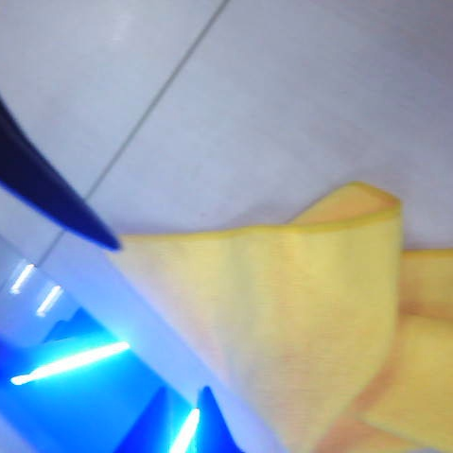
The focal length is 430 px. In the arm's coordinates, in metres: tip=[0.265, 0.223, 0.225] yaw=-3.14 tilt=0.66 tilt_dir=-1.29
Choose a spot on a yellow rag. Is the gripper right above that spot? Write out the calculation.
Yellow rag: at (364, 346)
Where the gripper would land: (270, 310)
Error right in the image ≈ 0.052 m
Error up in the image ≈ -0.017 m
Image right, in the arm's axes = (cos(yaw), sin(yaw)) = (cos(-3.14), sin(-3.14)) = (-1.000, -0.002)
Image up, in the arm's axes = (-sin(yaw), cos(yaw)) = (0.002, -1.000)
Move = error right × image right + error up × image up = 0.052 × (-1.000, -0.002) + (-0.017) × (0.002, -1.000) = (-0.052, 0.017) m
Target = tip + move = (0.265, 0.223) + (-0.052, 0.017) = (0.213, 0.240) m
Distance to move = √((-0.052)² + 0.017²) = 0.055 m
Lined up (within 0.02 m)? 0.055 ≥ 0.02, so no
